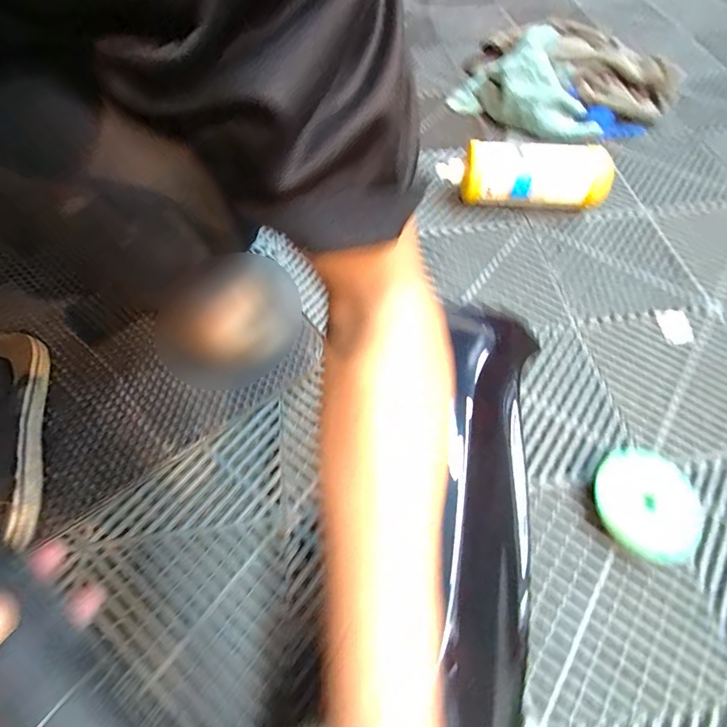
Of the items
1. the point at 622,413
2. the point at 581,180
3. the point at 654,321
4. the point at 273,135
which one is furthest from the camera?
the point at 581,180

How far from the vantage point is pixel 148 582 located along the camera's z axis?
0.392m

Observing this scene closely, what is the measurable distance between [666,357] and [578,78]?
56.4 centimetres

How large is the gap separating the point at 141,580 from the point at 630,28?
174.8cm

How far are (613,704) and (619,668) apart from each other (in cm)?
2.8

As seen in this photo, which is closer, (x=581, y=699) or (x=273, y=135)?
(x=273, y=135)

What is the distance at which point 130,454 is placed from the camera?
43.5 centimetres

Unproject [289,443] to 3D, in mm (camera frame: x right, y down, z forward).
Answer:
(-84, 90, 452)

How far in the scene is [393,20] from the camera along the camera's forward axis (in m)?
0.160

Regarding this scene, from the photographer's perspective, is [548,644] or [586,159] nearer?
[548,644]

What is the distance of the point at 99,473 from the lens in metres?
0.428

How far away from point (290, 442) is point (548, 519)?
28.7 centimetres

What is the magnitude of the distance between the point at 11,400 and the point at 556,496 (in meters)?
0.588

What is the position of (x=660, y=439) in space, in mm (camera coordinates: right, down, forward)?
(343, 88, 462)

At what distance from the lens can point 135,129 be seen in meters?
0.149

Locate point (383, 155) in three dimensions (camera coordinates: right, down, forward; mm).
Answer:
(9, -89, 171)

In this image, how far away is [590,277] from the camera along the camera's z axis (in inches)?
23.13

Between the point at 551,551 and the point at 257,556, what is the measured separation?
293 millimetres

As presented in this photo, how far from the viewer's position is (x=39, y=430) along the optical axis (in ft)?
1.438

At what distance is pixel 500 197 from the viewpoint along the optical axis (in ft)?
2.043

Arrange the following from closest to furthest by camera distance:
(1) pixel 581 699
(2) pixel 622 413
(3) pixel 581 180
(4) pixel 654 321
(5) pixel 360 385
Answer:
1. (5) pixel 360 385
2. (1) pixel 581 699
3. (2) pixel 622 413
4. (4) pixel 654 321
5. (3) pixel 581 180

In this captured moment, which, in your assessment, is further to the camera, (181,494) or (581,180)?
(581,180)

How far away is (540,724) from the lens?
0.333m
